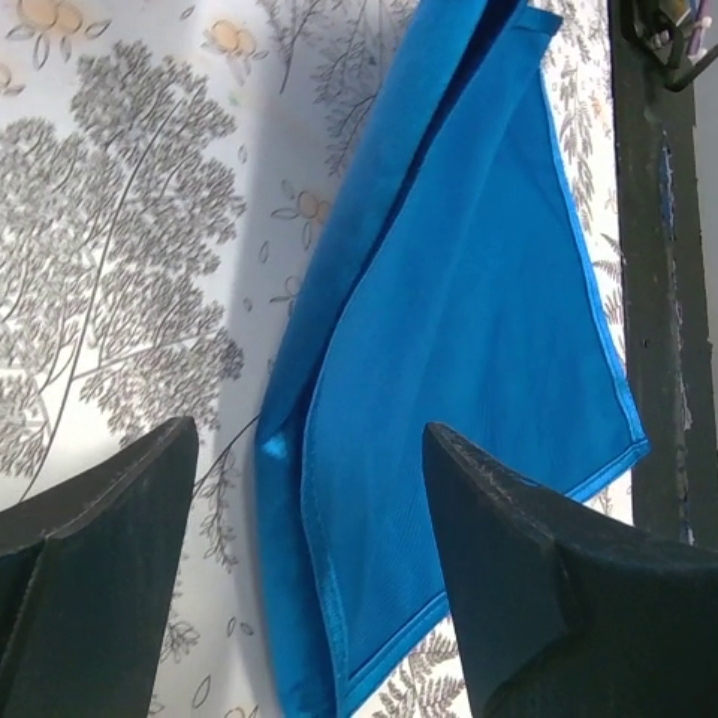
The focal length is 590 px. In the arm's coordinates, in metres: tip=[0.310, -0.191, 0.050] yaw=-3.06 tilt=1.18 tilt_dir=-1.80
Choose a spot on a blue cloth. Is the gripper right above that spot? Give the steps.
Blue cloth: at (449, 302)
Where the gripper would land: (257, 440)
Gap right in the image ≈ 0.091 m
Gap up in the image ≈ 0.060 m
Image right, in the arm's axes = (cos(yaw), sin(yaw)) = (cos(-3.06), sin(-3.06)) = (-0.997, -0.082)
Image up, in the arm's axes = (-sin(yaw), cos(yaw)) = (0.082, -0.997)
Move = gap right * image right + gap up * image up = 0.091 * (-0.997, -0.082) + 0.060 * (0.082, -0.997) = (-0.086, -0.067) m
Target = tip + move = (0.310, -0.191) + (-0.086, -0.067) = (0.224, -0.258) m
Length of the move = sqrt((-0.086)^2 + (-0.067)^2) = 0.109 m
Lined up (within 0.02 m)? 0.109 >= 0.02, so no
